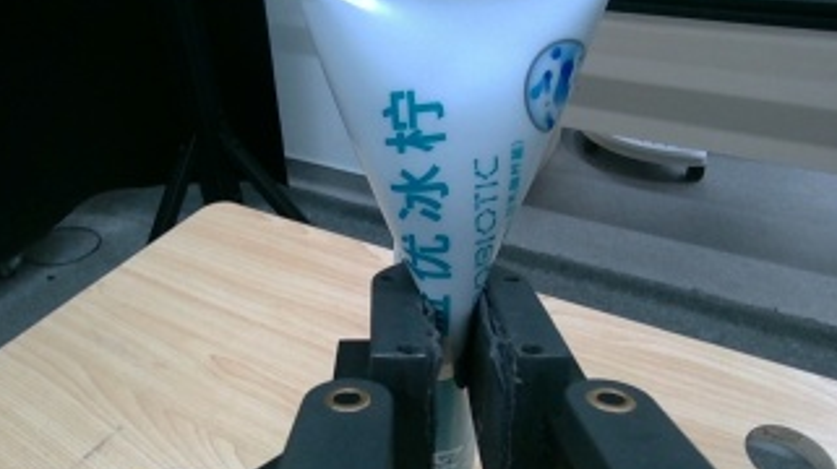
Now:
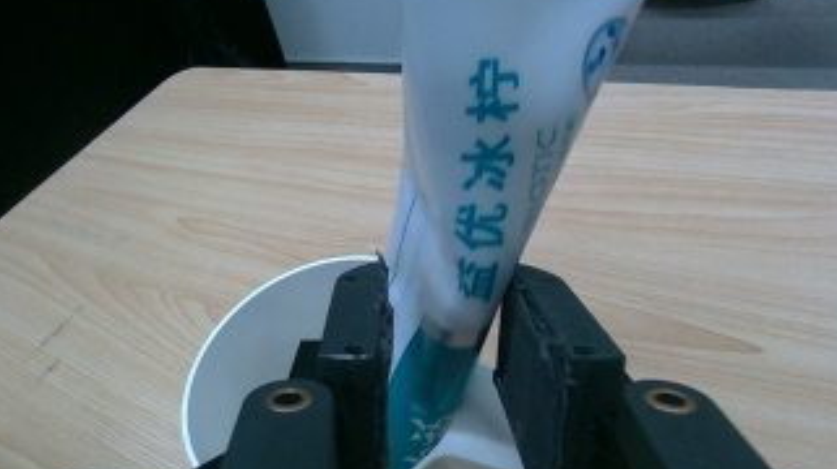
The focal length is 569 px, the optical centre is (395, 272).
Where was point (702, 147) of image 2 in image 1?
[635, 378]
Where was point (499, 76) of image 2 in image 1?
moved
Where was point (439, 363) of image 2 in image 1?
moved
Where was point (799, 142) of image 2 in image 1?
[702, 388]
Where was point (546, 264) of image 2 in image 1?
hidden
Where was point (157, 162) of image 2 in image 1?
[193, 294]
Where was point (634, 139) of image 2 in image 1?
[586, 360]
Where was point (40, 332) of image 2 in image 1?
[82, 444]
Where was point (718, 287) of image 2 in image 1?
out of view
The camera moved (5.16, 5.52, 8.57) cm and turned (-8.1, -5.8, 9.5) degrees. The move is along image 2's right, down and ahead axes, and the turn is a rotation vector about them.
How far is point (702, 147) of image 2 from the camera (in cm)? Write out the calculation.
In image 1: (635, 378)
Lens distortion: small
Corrected for the turn = (635, 378) rotated by (8.1, 5.8, -9.5) degrees = (711, 253)
Shift in y = 253 - 147 = 106 px
Pixels from centre = 253 - 272 = -19 px
Depth = (focal length * move down - pixels from centre * move ahead) / shift = (569 * 5.52 - (-19) * 8.57) / 106 = (3140.88 - (-162.83)) / 106 = 3303.71 / 106 = 31.2 cm
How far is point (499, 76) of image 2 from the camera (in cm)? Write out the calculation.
In image 1: it moved, so can't triangulate
Estimated depth: about 6.5 cm
